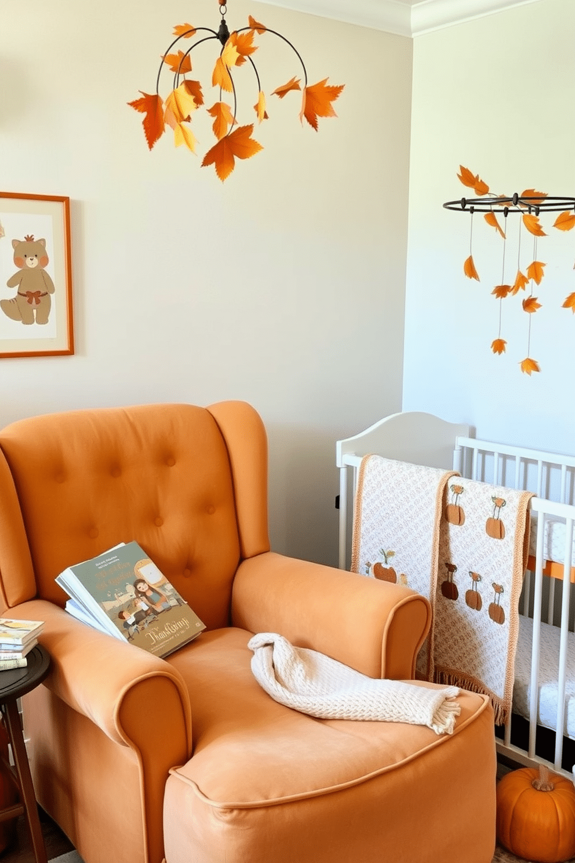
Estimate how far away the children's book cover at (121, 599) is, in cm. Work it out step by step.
Endpoints: (93, 558), (171, 653)
True size ~ 30.1 cm
Size in the image = sqrt((171 - 93)**2 + (653 - 558)**2) = 123 px
Focal length ~ 840 px
Depth = focal length * true size / size in the image = 840 * 30.1 / 123 = 205.6 cm
